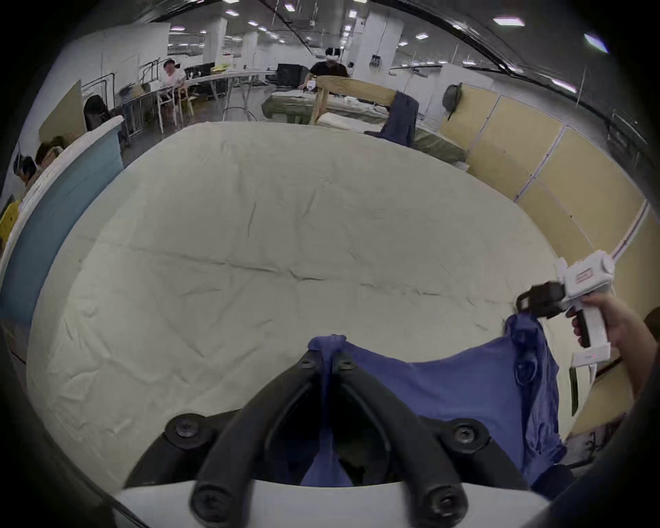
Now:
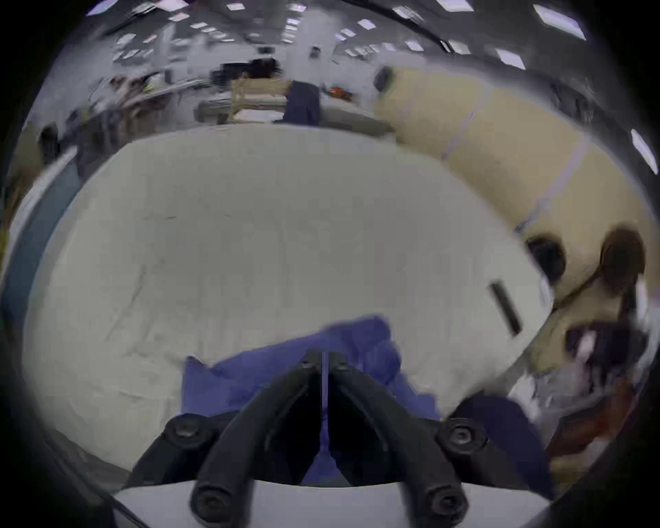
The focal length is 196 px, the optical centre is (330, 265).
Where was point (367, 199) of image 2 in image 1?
[512, 280]
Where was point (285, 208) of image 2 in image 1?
[459, 289]
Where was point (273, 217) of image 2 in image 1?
[453, 306]
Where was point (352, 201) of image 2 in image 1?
[505, 283]
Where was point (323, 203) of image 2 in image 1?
[487, 285]
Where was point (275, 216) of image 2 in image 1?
[455, 304]
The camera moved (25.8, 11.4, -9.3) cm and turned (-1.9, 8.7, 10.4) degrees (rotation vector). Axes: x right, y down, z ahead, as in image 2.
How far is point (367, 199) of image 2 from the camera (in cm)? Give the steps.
Match in image 1: (512, 280)
Lens distortion: too large to triangulate
Estimated depth: about 45.7 cm
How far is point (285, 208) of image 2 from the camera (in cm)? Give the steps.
Match in image 1: (459, 289)
Lens distortion: too large to triangulate
Estimated depth: about 38.7 cm
